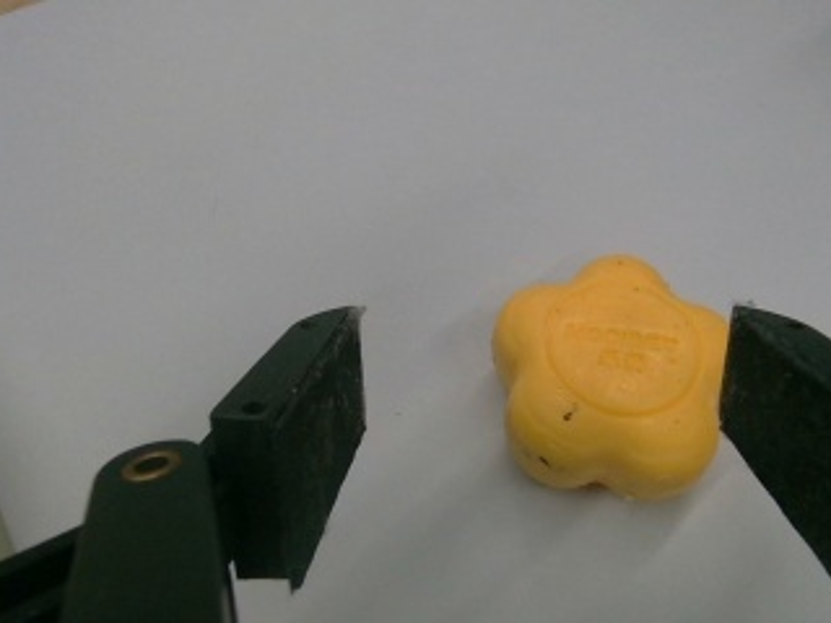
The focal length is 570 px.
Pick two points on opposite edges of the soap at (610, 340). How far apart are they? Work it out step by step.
Actual size ≈ 6.2 cm
Endpoints: (597, 485), (618, 255)
Size in the image = √((618 − 597)² + (485 − 255)²) = 231 px
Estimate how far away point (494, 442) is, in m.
0.16
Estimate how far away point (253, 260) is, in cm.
19.7
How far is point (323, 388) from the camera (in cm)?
8.1
